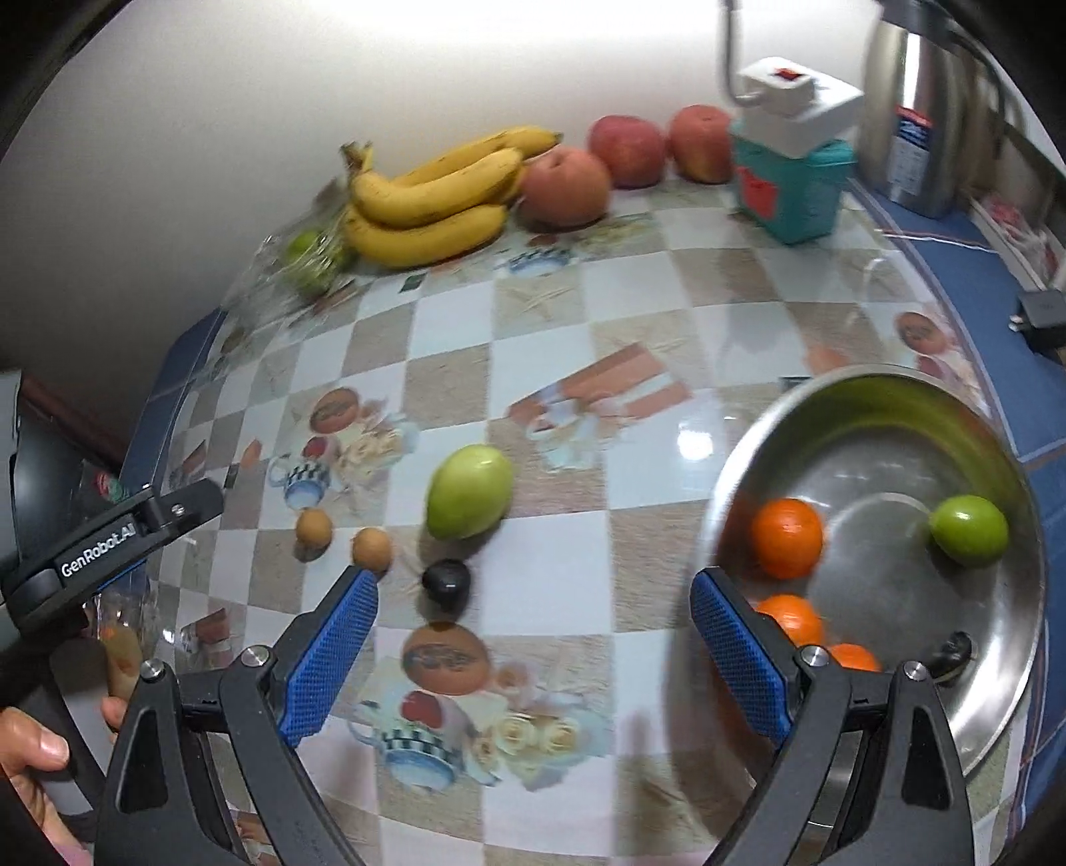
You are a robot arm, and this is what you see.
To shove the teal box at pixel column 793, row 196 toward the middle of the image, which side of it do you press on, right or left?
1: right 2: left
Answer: 1
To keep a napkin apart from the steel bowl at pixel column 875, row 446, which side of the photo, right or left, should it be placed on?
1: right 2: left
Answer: 2
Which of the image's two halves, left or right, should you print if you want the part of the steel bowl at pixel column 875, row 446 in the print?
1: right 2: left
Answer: 1
